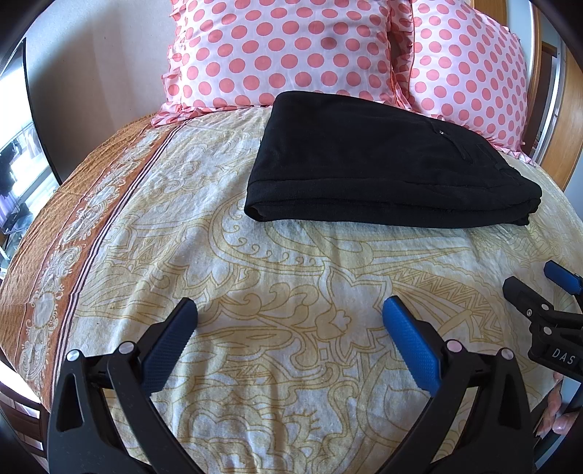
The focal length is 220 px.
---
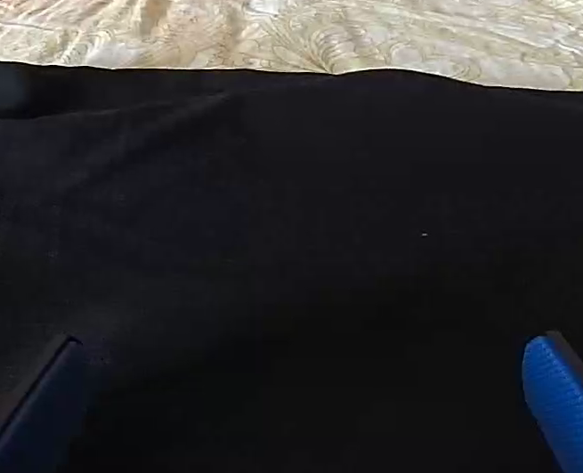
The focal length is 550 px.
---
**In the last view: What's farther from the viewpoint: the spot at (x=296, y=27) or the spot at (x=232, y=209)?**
spot at (x=296, y=27)

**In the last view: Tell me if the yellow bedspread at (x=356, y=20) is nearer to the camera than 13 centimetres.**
No.

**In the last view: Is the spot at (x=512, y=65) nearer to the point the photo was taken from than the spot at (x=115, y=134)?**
No.

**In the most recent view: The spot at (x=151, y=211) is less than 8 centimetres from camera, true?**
No.

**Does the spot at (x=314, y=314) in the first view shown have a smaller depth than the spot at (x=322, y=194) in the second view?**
Yes.

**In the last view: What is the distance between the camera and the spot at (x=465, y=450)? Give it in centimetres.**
11.8

